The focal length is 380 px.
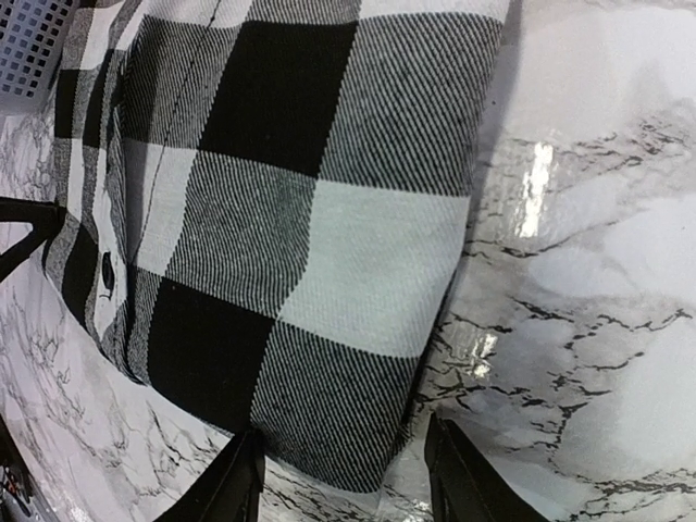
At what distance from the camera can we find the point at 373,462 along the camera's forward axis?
91mm

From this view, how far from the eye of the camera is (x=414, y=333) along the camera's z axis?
0.282 ft

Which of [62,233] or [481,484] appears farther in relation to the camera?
[62,233]

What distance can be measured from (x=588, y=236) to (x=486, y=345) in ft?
0.128

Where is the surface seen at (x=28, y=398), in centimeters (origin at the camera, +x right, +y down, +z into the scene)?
(-30.2, 13.6, 25.9)

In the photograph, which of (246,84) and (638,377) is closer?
(638,377)

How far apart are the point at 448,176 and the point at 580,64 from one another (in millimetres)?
58

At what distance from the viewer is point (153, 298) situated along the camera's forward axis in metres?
0.118

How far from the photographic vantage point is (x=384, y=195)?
0.266 ft

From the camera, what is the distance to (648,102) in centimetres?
7.2

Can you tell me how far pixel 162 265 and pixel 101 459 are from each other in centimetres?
17.1

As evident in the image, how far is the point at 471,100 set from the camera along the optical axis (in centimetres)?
7.2

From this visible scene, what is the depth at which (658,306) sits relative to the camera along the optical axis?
7.1 cm

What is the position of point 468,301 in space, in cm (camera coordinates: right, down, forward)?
(3.4, 1.1, 9.5)

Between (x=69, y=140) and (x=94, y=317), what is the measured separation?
0.098m

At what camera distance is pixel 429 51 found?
7.1cm

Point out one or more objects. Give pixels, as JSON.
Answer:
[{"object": "white basket", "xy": [27, 49]}]
